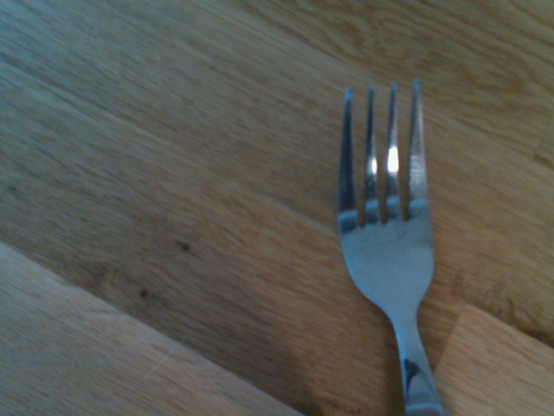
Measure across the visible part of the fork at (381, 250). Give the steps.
Real span ≈ 2.8 cm
Edges: (343, 254), (432, 247)
Span in pixels = √((432 - 343)² + (254 - 247)²) = 89 px
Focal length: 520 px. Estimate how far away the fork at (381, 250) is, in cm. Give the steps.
Distance from the camera = focal length × real span / span in pixels = 520 × 2.8 / 89 = 16.4 cm
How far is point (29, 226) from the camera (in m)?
0.165
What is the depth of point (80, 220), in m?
0.165
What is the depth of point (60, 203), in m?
0.166
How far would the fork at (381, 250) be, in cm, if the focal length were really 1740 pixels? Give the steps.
Distance from the camera = focal length × real span / span in pixels = 1740 × 2.8 / 89 = 54.7 cm
